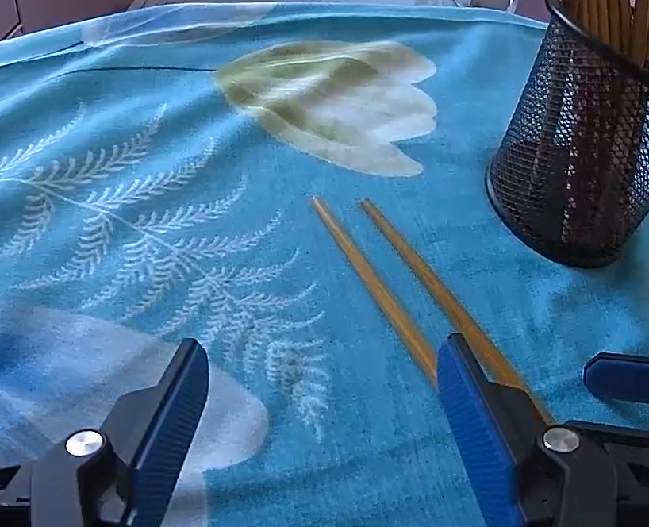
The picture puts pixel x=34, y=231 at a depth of 17.3 centimetres.
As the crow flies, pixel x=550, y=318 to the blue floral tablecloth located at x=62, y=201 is 20.7 centimetres.
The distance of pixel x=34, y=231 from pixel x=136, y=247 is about 4.6 centimetres.
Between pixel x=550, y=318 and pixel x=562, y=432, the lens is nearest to pixel x=562, y=432.
